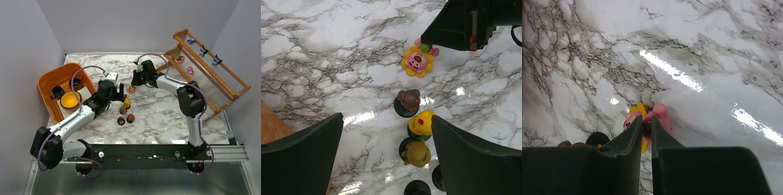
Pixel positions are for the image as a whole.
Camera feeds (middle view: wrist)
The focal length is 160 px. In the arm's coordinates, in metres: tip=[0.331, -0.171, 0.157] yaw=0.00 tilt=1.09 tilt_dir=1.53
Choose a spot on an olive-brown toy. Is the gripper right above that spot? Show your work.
Olive-brown toy: pixel (417, 152)
Going straight down, the gripper lands at: (382, 126)
Gap right in the picture ≈ 0.049 m
Gap up in the picture ≈ -0.040 m
Picture right, in the arm's axes = (cos(yaw), sin(yaw)) = (cos(0.00), sin(0.00)) = (1.000, 0.000)
Picture up, in the arm's axes = (-sin(yaw), cos(yaw)) = (0.000, 1.000)
Move = gap right × picture right + gap up × picture up = 0.049 × (1.000, 0.000) + (-0.040) × (0.000, 1.000) = (0.049, -0.040) m
Goal = tip + move = (0.331, -0.171) + (0.049, -0.040) = (0.380, -0.211) m
Length of the move = √(0.049² + (-0.040)²) = 0.063 m
Lined up (within 0.02 m)? 0.063 ≥ 0.02, so no
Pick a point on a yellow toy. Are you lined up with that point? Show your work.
Yellow toy: pixel (421, 123)
Going straight down, the gripper lands at: (382, 126)
Gap right in the picture ≈ 0.056 m
Gap up in the picture ≈ 0.002 m
Picture right, in the arm's axes = (cos(yaw), sin(yaw)) = (cos(0.00), sin(0.00)) = (1.000, 0.000)
Picture up, in the arm's axes = (-sin(yaw), cos(yaw)) = (0.000, 1.000)
Move = gap right × picture right + gap up × picture up = 0.056 × (1.000, 0.000) + 0.002 × (0.000, 1.000) = (0.056, 0.002) m
Goal = tip + move = (0.331, -0.171) + (0.056, 0.002) = (0.387, -0.169) m
Length of the move = √(0.056² + 0.002²) = 0.056 m
Lined up (within 0.02 m)? 0.056 ≥ 0.02, so no
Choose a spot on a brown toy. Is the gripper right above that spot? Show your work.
Brown toy: pixel (408, 99)
Going straight down, the gripper lands at: (382, 126)
Gap right in the picture ≈ 0.038 m
Gap up in the picture ≈ 0.037 m
Picture right, in the arm's axes = (cos(yaw), sin(yaw)) = (cos(0.00), sin(0.00)) = (1.000, 0.000)
Picture up, in the arm's axes = (-sin(yaw), cos(yaw)) = (0.000, 1.000)
Move = gap right × picture right + gap up × picture up = 0.038 × (1.000, 0.000) + 0.037 × (0.000, 1.000) = (0.038, 0.037) m
Goal = tip + move = (0.331, -0.171) + (0.038, 0.037) = (0.369, -0.134) m
Length of the move = √(0.038² + 0.037²) = 0.053 m
Lined up (within 0.02 m)? 0.053 ≥ 0.02, so no
